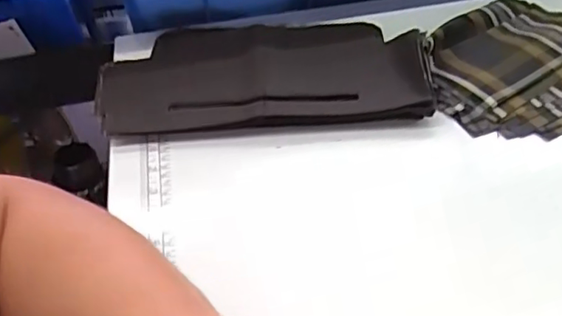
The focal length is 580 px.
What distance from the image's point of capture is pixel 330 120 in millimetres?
464

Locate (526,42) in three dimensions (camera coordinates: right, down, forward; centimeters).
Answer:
(22.8, -10.7, 52.6)

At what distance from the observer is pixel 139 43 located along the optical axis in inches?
22.60

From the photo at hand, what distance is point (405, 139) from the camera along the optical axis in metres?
0.461

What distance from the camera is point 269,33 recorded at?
22.34 inches

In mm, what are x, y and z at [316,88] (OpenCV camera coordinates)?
(30, -60, 493)

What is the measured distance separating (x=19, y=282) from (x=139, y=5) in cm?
37.0

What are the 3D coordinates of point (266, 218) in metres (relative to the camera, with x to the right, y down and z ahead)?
(-0.013, 0.052, 0.499)

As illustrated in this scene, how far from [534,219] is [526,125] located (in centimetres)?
8.1

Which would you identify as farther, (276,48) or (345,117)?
(276,48)

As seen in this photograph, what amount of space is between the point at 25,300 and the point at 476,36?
0.437m

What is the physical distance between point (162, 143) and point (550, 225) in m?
0.327

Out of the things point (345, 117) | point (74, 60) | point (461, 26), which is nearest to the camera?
point (345, 117)

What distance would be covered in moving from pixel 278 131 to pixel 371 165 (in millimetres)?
80

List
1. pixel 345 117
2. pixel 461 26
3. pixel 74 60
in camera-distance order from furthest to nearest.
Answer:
pixel 74 60
pixel 461 26
pixel 345 117

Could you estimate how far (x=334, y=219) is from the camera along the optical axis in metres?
0.492

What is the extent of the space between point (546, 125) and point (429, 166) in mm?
99

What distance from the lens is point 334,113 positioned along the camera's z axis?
1.559 feet

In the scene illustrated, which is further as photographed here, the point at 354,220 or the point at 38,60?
the point at 38,60

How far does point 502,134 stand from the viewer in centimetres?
45.2

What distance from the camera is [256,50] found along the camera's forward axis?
544mm

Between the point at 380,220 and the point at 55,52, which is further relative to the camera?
the point at 55,52

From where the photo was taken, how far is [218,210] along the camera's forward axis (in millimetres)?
499
